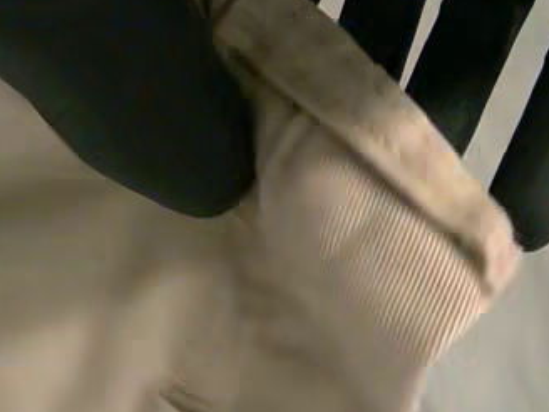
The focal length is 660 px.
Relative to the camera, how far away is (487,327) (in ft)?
2.008

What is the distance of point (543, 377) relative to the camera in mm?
592

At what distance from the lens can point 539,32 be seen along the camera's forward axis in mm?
579

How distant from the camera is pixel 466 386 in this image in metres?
0.624
